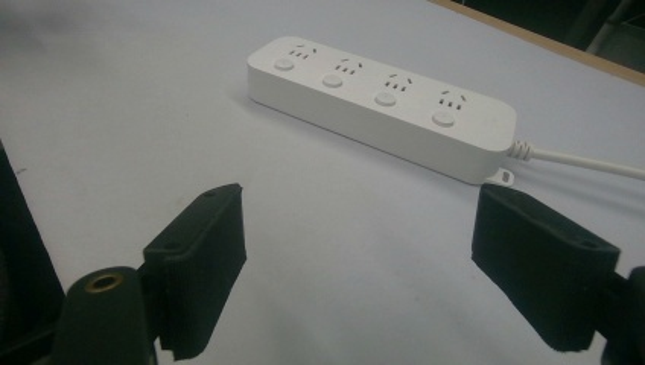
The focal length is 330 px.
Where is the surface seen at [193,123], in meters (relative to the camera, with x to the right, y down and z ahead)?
(-0.096, -0.044, 0.248)

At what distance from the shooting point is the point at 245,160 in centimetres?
22.6

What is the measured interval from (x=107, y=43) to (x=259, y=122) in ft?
0.643

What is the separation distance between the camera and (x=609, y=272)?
0.214 feet

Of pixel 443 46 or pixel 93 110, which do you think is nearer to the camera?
pixel 93 110

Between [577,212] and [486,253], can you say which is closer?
[486,253]

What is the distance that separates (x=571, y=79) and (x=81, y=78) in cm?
48.4

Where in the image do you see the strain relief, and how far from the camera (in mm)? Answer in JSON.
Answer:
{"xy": [519, 149], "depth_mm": 234}

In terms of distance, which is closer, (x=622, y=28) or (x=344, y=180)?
(x=344, y=180)

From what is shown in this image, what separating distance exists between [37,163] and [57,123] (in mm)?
41

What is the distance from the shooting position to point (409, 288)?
0.567 ft

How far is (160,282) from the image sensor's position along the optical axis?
0.064 m

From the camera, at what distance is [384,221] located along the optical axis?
0.662 ft

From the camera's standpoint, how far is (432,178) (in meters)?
0.231

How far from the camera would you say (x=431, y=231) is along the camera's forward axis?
0.653 ft

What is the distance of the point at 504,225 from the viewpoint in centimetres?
8.5

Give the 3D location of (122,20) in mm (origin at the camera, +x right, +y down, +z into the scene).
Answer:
(-218, -177, 359)

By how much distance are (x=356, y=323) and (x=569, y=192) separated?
0.188m
